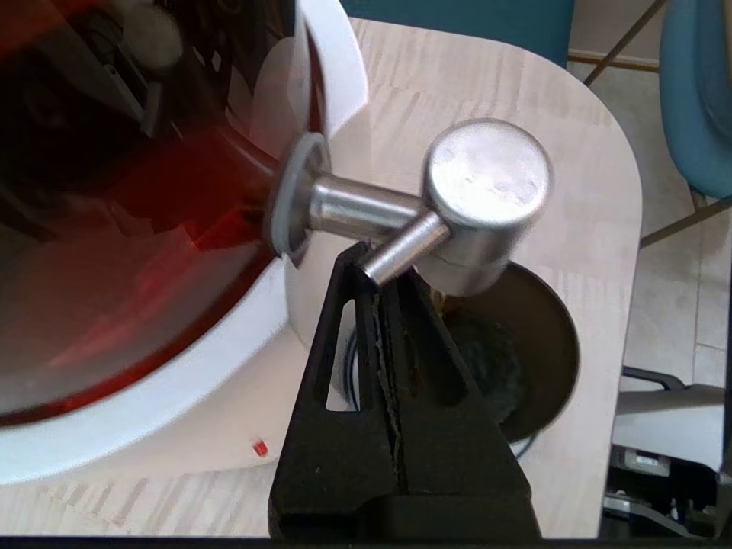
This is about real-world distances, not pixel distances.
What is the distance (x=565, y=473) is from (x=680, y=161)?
2.380 ft

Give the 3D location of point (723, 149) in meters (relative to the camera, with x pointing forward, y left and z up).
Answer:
(0.789, -0.529, 0.185)

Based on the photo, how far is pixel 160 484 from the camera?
338 mm

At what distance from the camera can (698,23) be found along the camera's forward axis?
846mm

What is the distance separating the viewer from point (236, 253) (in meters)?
0.12

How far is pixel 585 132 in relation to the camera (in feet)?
1.36

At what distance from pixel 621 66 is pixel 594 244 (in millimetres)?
1164

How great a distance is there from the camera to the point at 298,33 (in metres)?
0.14

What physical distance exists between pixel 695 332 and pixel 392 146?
0.98 m

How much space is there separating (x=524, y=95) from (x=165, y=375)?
399mm

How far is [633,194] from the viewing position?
1.285ft

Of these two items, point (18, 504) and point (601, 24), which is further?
point (601, 24)

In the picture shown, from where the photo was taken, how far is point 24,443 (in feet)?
0.36

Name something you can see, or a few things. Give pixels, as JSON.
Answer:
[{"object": "cup", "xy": [521, 344]}]

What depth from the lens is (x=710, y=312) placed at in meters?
1.12

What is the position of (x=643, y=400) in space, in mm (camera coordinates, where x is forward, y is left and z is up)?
(834, -441, -203)

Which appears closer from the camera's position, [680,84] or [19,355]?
[19,355]

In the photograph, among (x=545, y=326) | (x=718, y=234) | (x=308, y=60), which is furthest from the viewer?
(x=718, y=234)
